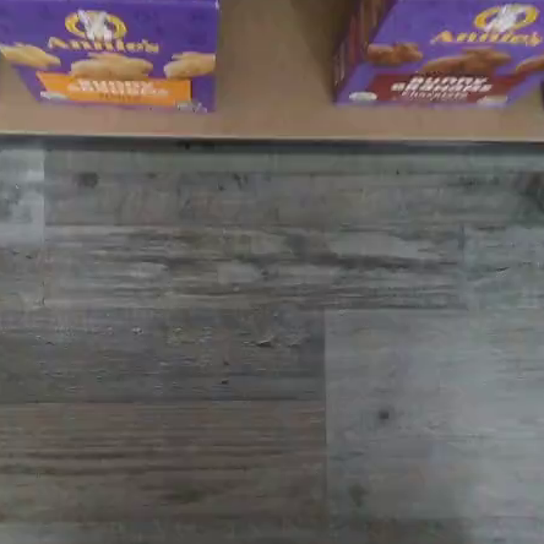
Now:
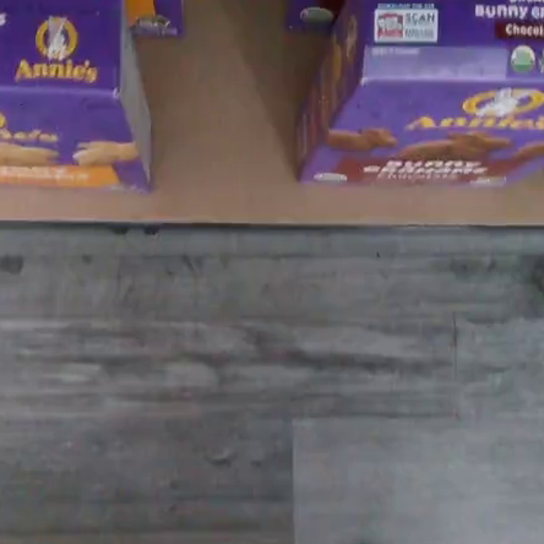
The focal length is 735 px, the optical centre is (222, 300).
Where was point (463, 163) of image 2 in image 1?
[473, 80]
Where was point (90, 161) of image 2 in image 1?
[176, 73]
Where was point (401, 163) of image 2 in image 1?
[422, 80]
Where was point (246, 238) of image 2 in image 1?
[286, 157]
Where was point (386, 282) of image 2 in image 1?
[405, 195]
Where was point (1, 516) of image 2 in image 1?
[83, 388]
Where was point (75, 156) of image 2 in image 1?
[165, 68]
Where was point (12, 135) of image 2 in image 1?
[125, 46]
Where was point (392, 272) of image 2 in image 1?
[410, 187]
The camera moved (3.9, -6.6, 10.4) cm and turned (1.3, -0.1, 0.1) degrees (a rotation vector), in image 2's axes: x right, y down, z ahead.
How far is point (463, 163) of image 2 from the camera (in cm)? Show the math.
Match in image 1: (473, 80)
Lens distortion: small
With the camera's turn undone = (473, 80) rotated by (-1.3, 0.1, -0.1) degrees = (472, 97)
Shift in y = 97 - 163 = -66 px
Pixels from centre = 97 - 300 = -203 px
Depth = (focal length × move down - pixels from centre × move ahead) / shift = (735 × (-6.6) - (-203) × 10.4) / (-66) = (-4851 - (-2111.2)) / (-66) = -2739.8 / (-66) = 41.5 cm
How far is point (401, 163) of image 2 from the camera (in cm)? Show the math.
Match in image 1: (422, 80)
Lens distortion: small
With the camera's turn undone = (422, 80) rotated by (-1.3, 0.1, -0.1) degrees = (422, 98)
Shift in y = 98 - 163 = -65 px
Pixels from centre = 98 - 300 = -202 px
Depth = (focal length × move down - pixels from centre × move ahead) / shift = (735 × (-6.6) - (-202) × 10.4) / (-65) = (-4851 - (-2100.8)) / (-65) = -2750.2 / (-65) = 42.3 cm
